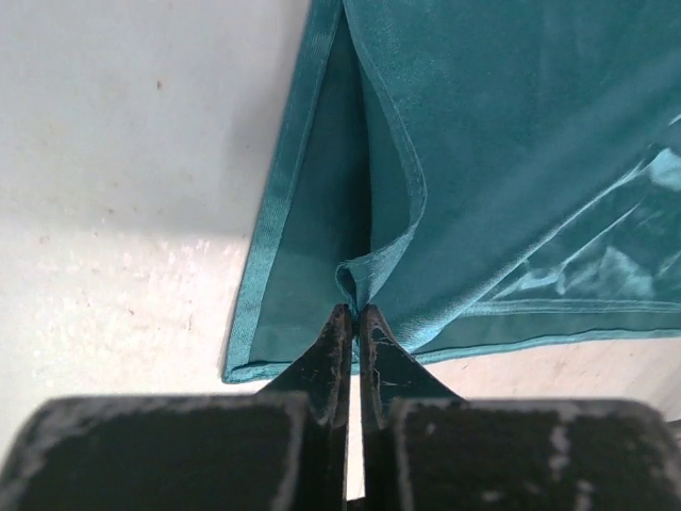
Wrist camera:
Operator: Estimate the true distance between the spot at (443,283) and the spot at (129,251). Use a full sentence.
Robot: Measured in 3D, the distance from the spot at (443,283) to the spot at (129,251) is 0.116 meters.
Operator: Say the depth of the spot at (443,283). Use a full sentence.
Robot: By my estimate, the spot at (443,283) is 0.186 meters from the camera.
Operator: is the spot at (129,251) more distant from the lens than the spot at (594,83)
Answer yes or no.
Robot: No.
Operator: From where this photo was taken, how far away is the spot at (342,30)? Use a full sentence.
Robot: Measured from the camera, the spot at (342,30) is 0.128 meters away.
